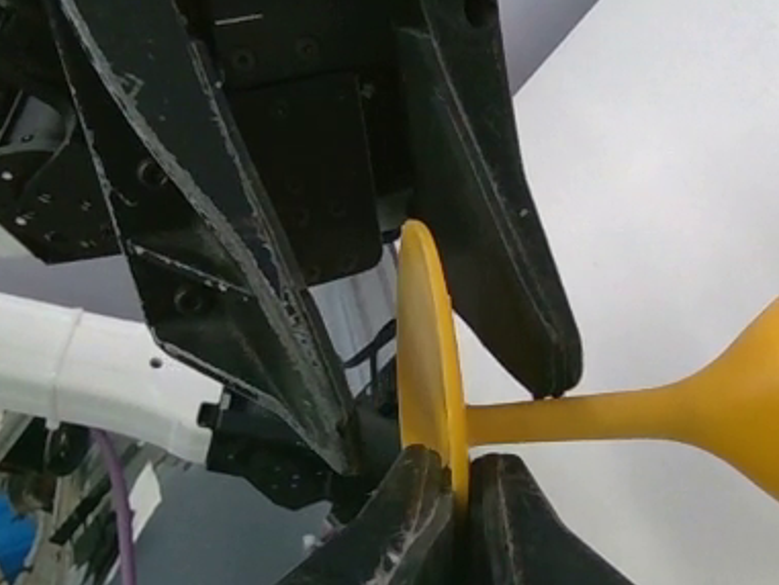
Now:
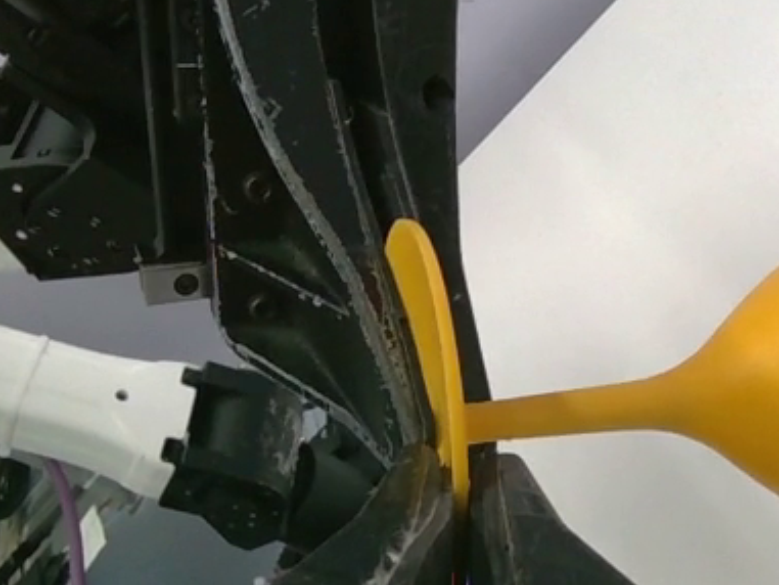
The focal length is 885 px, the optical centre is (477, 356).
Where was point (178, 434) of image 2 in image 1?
[214, 399]
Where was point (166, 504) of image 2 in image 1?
[210, 467]
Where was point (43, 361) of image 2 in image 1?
[77, 333]
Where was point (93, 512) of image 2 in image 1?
[148, 469]
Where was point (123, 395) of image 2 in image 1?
[157, 363]
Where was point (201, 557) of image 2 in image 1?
[254, 512]
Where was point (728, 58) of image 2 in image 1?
out of view
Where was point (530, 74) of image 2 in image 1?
[574, 11]
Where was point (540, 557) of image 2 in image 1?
on the gripper
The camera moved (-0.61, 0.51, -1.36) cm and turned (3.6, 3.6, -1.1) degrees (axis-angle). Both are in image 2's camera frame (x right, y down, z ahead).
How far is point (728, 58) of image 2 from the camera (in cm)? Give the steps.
Same point in image 1: out of view, so can't triangulate
Depth ≈ 55.8 cm
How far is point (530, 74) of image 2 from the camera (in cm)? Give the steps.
Same point in image 1: (574, 11)
Lens distortion: small
With the camera's turn undone = (574, 11) rotated by (-3.6, -3.6, 1.1) degrees = (522, 76)
Parallax in x = 522 - 530 = -8 px, too small to triangulate
Depth ≈ 75.4 cm
